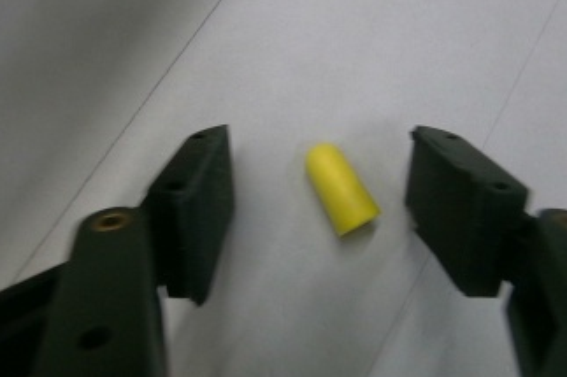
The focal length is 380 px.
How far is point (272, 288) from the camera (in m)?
0.102
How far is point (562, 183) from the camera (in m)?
0.111
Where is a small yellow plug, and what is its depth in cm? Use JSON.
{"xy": [343, 190], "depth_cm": 9.7}
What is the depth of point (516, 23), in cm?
12.2
